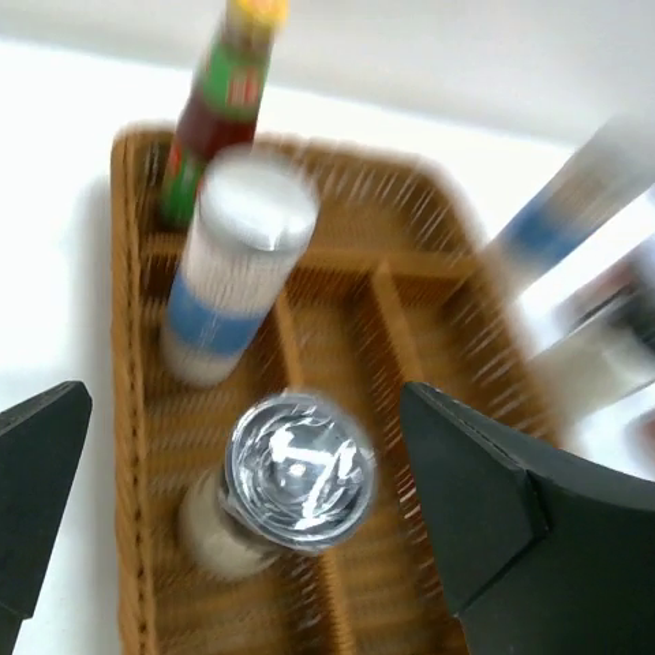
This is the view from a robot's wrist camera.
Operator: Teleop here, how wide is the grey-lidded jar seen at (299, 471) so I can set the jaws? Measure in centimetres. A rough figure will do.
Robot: About 6 centimetres.
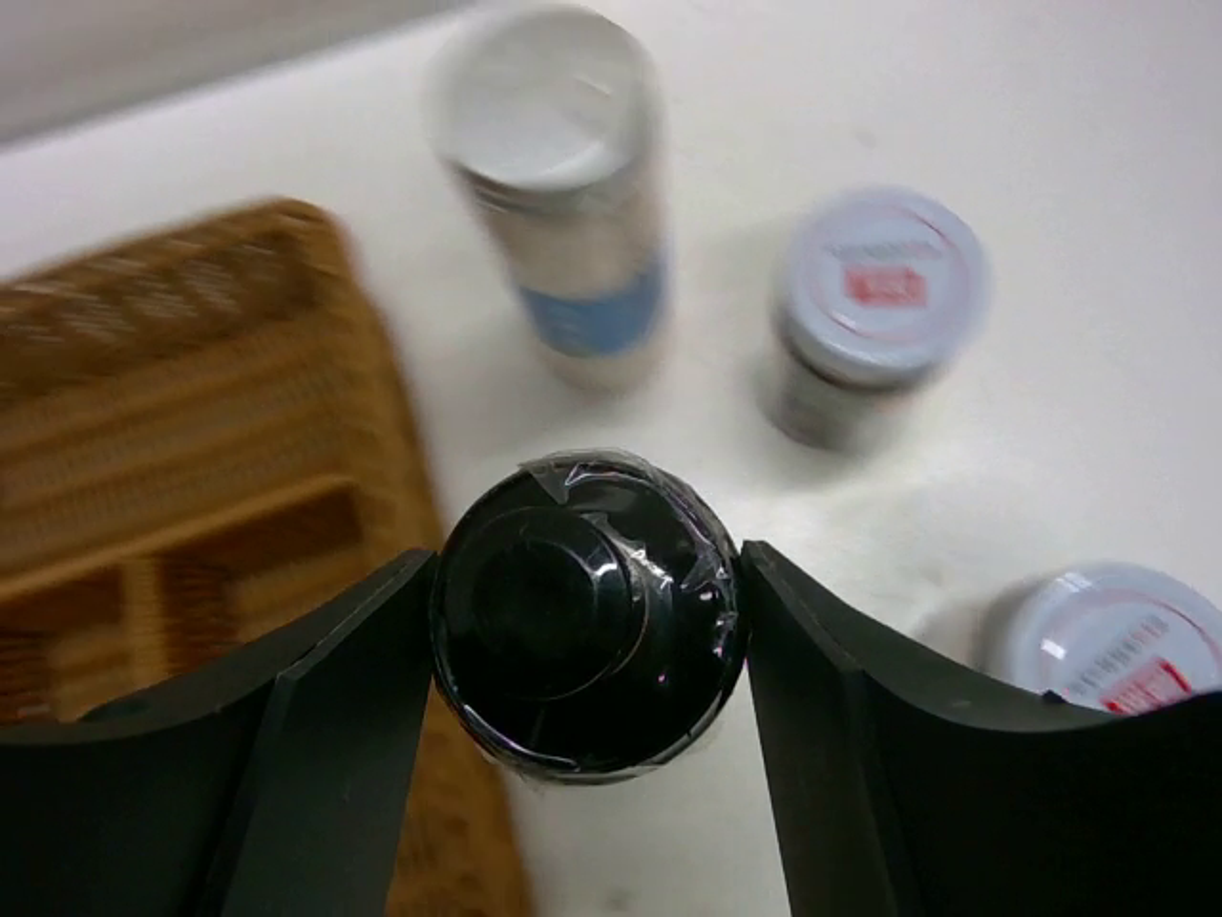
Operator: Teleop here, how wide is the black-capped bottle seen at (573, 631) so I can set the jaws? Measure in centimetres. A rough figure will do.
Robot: About 5 centimetres.
